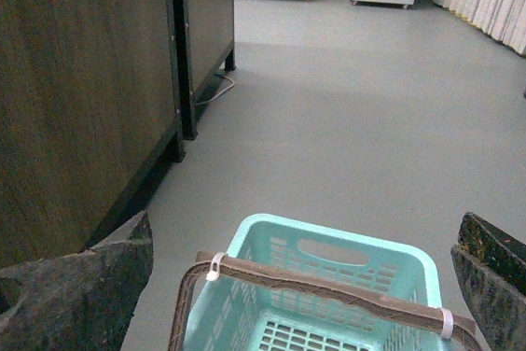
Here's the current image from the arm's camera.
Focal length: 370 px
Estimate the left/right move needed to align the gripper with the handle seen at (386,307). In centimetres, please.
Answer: 9.2 cm to the right
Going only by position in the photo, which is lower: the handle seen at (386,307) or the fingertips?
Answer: the handle seen at (386,307)
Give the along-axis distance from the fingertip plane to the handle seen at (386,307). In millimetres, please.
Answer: ~130 mm
